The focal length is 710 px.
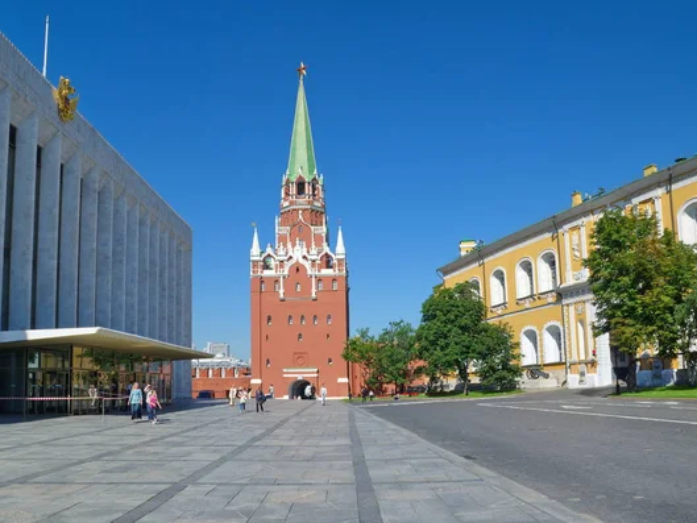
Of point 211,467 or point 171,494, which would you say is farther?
point 211,467

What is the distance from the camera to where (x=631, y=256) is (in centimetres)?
3824

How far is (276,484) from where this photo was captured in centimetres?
999

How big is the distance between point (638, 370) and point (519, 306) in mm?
18543

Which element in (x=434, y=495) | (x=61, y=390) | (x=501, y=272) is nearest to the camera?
(x=434, y=495)

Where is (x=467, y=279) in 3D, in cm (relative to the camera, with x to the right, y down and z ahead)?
(1297, 202, 7760)

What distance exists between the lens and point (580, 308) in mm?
53854

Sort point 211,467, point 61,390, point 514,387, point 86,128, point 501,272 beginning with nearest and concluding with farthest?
1. point 211,467
2. point 61,390
3. point 86,128
4. point 514,387
5. point 501,272

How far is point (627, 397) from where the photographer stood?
118 feet

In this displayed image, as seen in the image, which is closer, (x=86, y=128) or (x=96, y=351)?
(x=96, y=351)

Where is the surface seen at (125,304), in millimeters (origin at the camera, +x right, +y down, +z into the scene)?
(-16164, 3158, 51701)

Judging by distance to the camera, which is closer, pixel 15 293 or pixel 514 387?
pixel 15 293

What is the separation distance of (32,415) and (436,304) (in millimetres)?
37247

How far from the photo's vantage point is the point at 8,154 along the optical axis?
35.4 metres

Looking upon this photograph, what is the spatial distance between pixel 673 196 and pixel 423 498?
4195cm

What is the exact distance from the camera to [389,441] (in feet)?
56.2

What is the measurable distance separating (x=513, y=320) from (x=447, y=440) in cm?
4950

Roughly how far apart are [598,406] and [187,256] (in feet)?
178

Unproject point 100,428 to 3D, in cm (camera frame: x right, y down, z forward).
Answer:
(-813, 549, 2337)

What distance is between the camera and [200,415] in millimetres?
34673

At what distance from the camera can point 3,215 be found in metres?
33.1

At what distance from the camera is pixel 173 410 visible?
41.8 metres

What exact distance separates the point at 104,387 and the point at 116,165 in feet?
64.8
